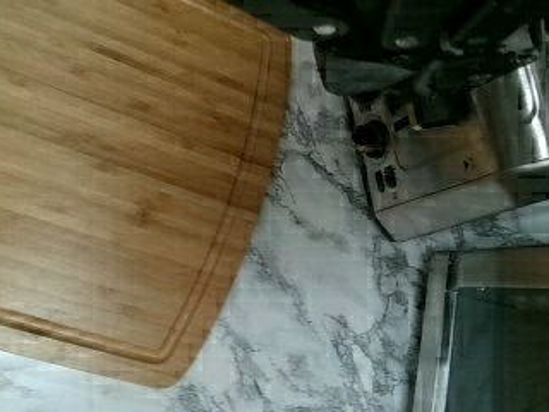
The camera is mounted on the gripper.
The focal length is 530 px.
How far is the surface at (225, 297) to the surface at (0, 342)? 0.145 m
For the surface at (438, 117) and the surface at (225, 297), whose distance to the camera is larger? the surface at (225, 297)
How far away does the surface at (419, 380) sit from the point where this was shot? 0.390 m
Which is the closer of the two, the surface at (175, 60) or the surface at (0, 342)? the surface at (0, 342)
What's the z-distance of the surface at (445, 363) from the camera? 0.383 m
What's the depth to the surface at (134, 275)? 0.366 m
